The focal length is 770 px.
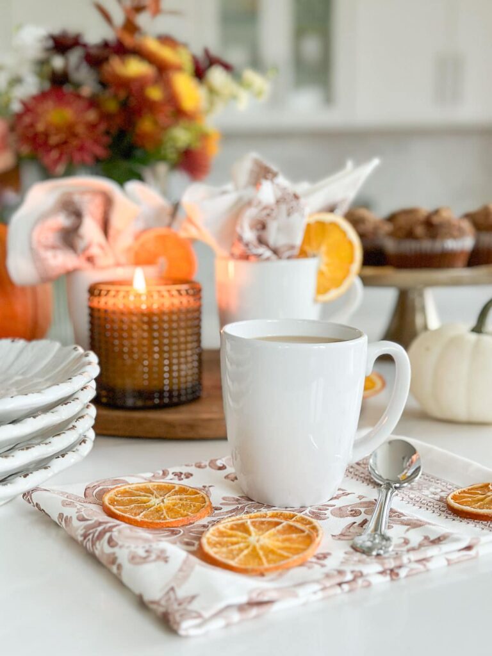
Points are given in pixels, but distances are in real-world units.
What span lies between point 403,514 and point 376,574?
0.10 m

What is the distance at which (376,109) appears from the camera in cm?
363

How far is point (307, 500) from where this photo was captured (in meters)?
0.63

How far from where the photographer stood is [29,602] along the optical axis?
0.50 metres

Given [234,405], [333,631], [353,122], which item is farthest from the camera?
[353,122]

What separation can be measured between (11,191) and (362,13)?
2.50m

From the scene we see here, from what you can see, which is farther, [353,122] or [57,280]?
[353,122]

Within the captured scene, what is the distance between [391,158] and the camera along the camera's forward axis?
14.0 feet

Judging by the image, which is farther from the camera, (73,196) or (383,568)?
(73,196)

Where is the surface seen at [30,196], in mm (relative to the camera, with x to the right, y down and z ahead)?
(-276, -168, 989)

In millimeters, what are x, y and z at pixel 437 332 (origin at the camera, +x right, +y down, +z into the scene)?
(245, 6, 990)

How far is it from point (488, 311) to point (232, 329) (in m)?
0.43

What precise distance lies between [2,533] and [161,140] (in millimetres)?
905

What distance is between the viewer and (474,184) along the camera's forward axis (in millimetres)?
4375

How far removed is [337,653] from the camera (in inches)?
17.1

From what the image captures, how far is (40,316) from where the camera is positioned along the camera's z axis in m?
1.09

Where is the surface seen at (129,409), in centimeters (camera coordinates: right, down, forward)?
(-13, 9, 90)

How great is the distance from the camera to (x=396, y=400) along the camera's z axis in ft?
2.18

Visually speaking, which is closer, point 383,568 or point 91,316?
point 383,568

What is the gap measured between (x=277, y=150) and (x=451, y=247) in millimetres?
2769

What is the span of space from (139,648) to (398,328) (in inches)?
37.5

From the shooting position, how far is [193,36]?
3408 mm

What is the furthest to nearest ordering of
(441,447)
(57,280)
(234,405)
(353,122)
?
(353,122) → (57,280) → (441,447) → (234,405)
